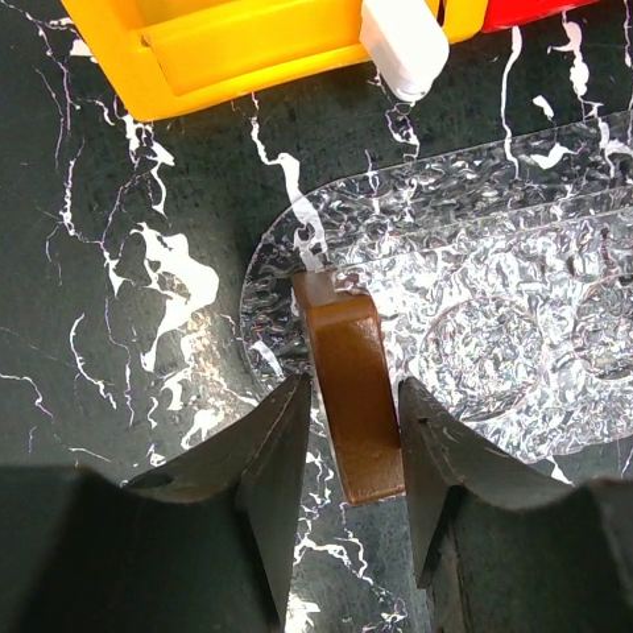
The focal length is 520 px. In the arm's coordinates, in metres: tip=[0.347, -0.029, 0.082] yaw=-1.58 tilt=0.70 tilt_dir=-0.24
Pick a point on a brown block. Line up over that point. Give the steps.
Brown block: pixel (340, 319)
Going straight down, the gripper lands at: (352, 387)
Gap right in the picture ≈ -0.003 m
Gap up in the picture ≈ 0.020 m
Picture right, in the arm's axes = (cos(yaw), sin(yaw)) = (cos(-1.58), sin(-1.58)) = (-0.009, -1.000)
Picture up, in the arm's axes = (-sin(yaw), cos(yaw)) = (1.000, -0.009)
Move = gap right · picture right + gap up · picture up = -0.003 · (-0.009, -1.000) + 0.020 · (1.000, -0.009) = (0.020, 0.003) m
Target = tip + move = (0.347, -0.029) + (0.020, 0.003) = (0.367, -0.026) m
Distance to move = √(0.020² + 0.003²) = 0.02022 m
Lined up before the move (within 0.02 m)? 0.02022 ≥ 0.02, so no
